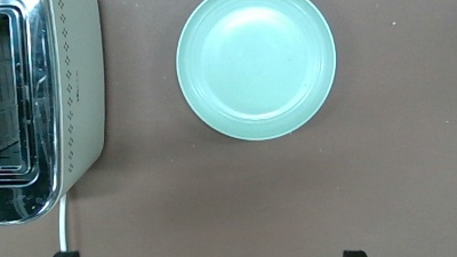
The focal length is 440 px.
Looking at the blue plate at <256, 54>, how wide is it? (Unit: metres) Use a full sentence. Side to side, the width of the blue plate at <256, 54> is about 0.200 m.
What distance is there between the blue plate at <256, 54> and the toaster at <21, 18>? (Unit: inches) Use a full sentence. The blue plate at <256, 54> and the toaster at <21, 18> are 11.1 in apart.
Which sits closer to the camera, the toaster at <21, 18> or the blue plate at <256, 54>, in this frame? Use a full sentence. Looking at the toaster at <21, 18> and the blue plate at <256, 54>, the camera sits closer to the toaster.
